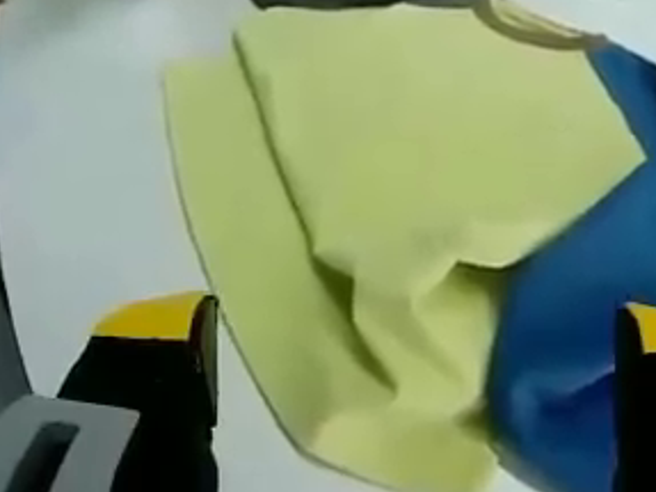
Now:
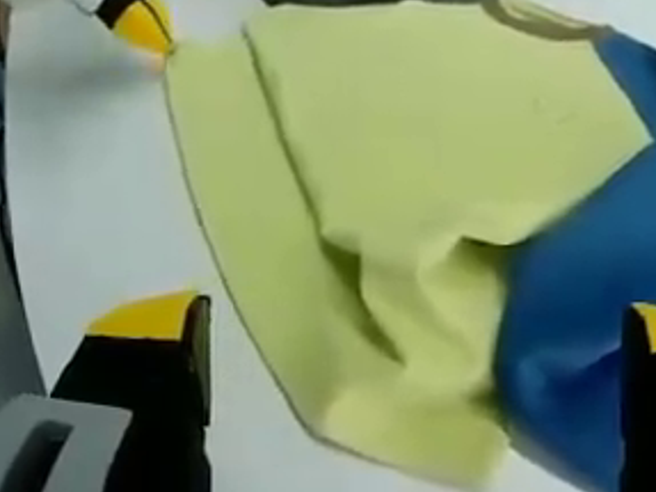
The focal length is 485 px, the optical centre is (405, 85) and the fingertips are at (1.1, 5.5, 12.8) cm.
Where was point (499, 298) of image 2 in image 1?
[491, 321]
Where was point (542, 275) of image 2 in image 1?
[535, 298]
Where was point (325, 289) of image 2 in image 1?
[317, 309]
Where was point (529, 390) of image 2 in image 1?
[521, 413]
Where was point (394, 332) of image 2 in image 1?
[385, 357]
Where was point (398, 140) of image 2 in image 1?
[391, 154]
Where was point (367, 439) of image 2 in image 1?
[359, 460]
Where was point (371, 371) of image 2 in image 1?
[362, 396]
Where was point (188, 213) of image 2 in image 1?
[180, 224]
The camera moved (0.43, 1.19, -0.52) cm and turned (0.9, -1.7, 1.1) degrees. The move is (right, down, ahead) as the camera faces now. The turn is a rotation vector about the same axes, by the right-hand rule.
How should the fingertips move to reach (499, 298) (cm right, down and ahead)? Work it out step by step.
In image 1: (491, 321)
Lens distortion: too large to triangulate
Depth ~ 19.6 cm
Right of the camera ~ 4.1 cm
Down from the camera ~ 9.4 cm
From the fingertips = (right, down, depth) - fingertips = (4.1, 9.4, 19.6) - (1.1, 5.5, 12.8) = (3.0, 3.9, 6.8) cm
Between the fingers? no
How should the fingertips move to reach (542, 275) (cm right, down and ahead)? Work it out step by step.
In image 1: (535, 298)
Lens distortion: too large to triangulate
Depth ~ 18.6 cm
Right of the camera ~ 5.7 cm
Down from the camera ~ 7.9 cm
From the fingertips = (right, down, depth) - fingertips = (5.7, 7.9, 18.6) - (1.1, 5.5, 12.8) = (4.6, 2.4, 5.8) cm
Between the fingers? no
